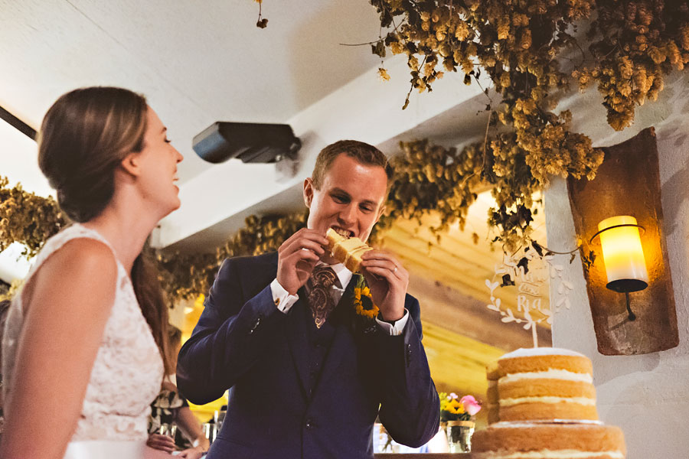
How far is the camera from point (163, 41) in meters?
4.26

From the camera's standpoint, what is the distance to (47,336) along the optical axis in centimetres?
85

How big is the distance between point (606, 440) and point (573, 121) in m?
2.22

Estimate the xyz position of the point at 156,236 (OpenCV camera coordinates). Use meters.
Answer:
(-1.81, 0.07, 6.13)

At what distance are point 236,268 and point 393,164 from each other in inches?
92.4

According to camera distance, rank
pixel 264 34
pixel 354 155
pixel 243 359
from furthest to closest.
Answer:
pixel 264 34, pixel 354 155, pixel 243 359

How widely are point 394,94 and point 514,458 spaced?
316cm

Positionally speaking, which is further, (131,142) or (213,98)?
(213,98)

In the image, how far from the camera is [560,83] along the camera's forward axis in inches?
111

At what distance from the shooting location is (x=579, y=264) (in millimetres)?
2881

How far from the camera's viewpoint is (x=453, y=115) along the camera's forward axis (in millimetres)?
3613

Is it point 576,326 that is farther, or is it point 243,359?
point 576,326

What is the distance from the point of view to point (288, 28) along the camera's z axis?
156 inches

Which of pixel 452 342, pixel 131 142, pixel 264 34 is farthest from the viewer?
pixel 452 342

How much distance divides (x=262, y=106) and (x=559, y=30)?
247cm

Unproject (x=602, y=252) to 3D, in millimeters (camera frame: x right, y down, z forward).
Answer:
(1081, 98, 2662)

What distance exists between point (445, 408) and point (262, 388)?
212cm

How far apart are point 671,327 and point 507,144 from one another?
1087mm

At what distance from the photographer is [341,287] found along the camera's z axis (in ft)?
6.10

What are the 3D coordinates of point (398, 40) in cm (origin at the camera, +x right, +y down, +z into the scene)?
(22, -78, 263)

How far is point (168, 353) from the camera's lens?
3.73ft

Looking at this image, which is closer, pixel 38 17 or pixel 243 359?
pixel 243 359

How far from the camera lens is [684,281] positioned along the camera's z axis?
2.52m
